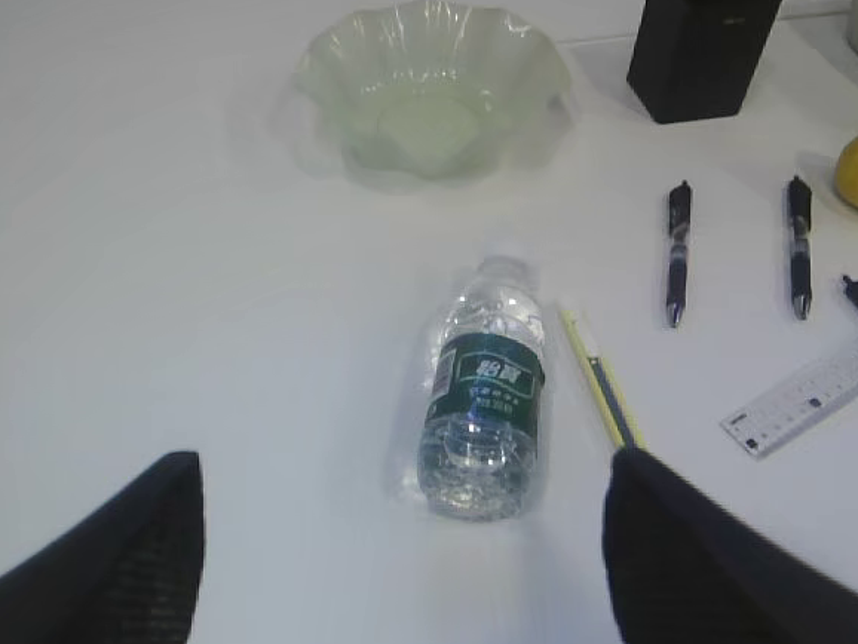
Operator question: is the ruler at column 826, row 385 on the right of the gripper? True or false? true
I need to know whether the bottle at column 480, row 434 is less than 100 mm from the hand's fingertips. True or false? false
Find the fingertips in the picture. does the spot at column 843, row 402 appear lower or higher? In the picture, the spot at column 843, row 402 appears higher than the fingertips.
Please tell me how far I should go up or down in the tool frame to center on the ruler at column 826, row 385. Shift 130 mm down.
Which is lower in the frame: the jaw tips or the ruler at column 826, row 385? The jaw tips are lower in the frame.
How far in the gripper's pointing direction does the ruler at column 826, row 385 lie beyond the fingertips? Estimated 299 mm.
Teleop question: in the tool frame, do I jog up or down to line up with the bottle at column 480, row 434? Shift down.
